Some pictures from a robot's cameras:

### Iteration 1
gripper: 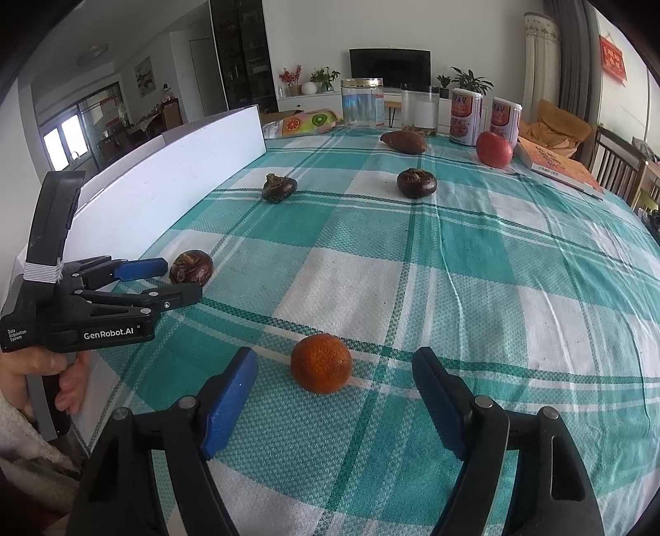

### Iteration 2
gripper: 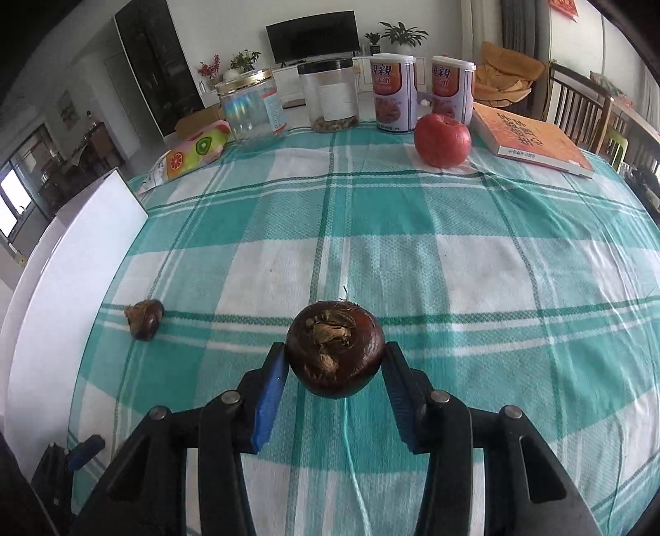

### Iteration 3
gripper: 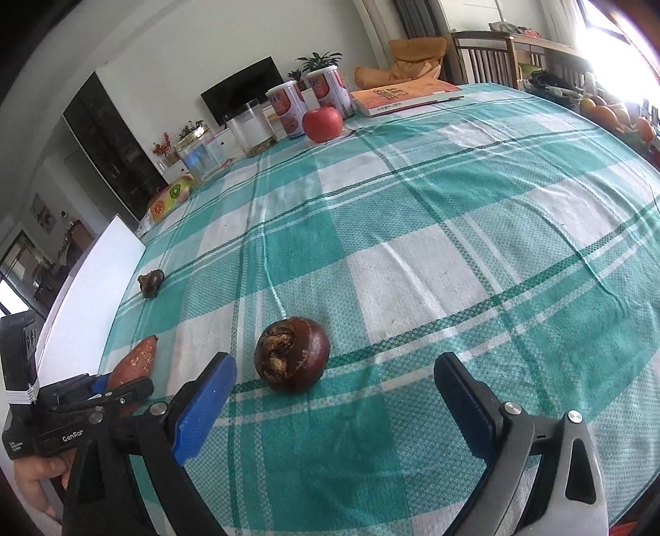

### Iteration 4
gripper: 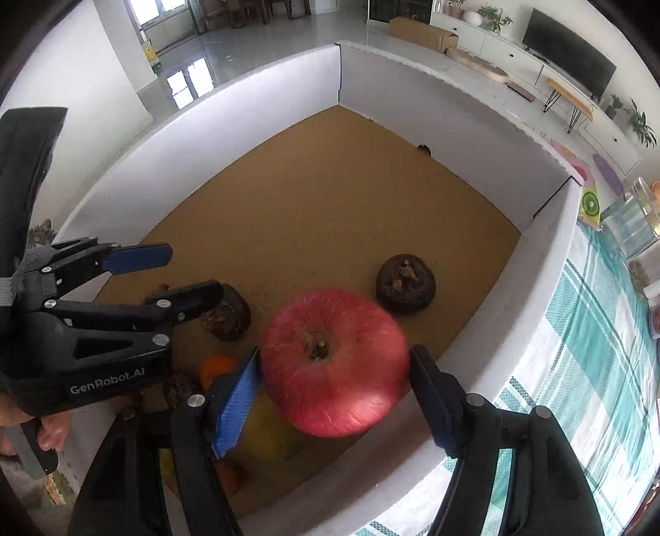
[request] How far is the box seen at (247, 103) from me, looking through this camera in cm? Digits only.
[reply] 18.7
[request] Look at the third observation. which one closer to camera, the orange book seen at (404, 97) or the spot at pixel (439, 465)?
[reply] spot at pixel (439, 465)
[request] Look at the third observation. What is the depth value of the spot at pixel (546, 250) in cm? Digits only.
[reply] 12.8
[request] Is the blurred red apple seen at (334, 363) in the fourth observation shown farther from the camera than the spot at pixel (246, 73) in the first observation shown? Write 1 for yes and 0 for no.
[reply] 0
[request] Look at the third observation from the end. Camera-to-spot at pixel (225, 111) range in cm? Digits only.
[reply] 30.5
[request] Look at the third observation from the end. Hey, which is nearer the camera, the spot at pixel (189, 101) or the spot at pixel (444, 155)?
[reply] spot at pixel (444, 155)
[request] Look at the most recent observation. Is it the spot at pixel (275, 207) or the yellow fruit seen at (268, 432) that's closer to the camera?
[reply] yellow fruit seen at (268, 432)
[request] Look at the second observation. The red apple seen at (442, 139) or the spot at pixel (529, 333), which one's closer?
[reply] spot at pixel (529, 333)
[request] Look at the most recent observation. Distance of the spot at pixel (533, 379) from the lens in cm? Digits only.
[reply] 16.6
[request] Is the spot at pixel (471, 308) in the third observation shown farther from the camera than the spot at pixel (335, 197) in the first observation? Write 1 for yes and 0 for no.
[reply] 0
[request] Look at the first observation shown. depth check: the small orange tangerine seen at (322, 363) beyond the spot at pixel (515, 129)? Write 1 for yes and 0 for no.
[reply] 0
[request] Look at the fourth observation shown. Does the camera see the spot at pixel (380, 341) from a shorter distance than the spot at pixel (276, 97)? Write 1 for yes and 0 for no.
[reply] 1
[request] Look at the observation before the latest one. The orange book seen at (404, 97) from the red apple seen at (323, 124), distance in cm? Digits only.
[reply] 17.3
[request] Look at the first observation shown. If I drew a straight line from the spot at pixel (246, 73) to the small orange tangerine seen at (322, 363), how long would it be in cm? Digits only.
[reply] 354.6
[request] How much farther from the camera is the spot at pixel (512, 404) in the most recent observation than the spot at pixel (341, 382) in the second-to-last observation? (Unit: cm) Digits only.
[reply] 3.1
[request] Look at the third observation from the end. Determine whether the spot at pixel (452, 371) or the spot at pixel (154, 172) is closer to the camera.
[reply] spot at pixel (452, 371)
